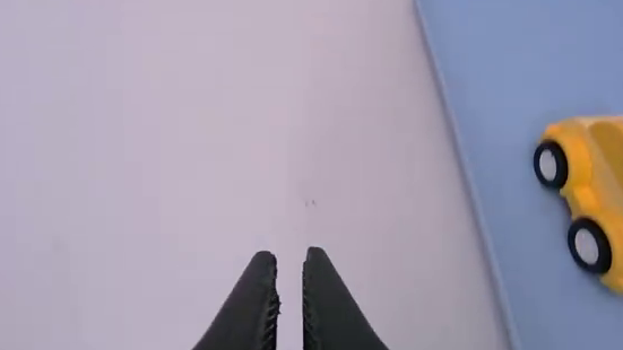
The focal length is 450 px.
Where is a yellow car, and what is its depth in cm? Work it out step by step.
Pixel: (593, 158)
Edges: (591, 117), (591, 272)
Apparent span = 272 - 117 = 155 px
Real span ≈ 8.6 cm
Distance from the camera = focal length × real span / apparent span = 450 × 8.6 / 155 = 25.0 cm
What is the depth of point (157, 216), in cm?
26.3
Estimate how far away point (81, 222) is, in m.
0.261
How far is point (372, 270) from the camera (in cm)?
24.2
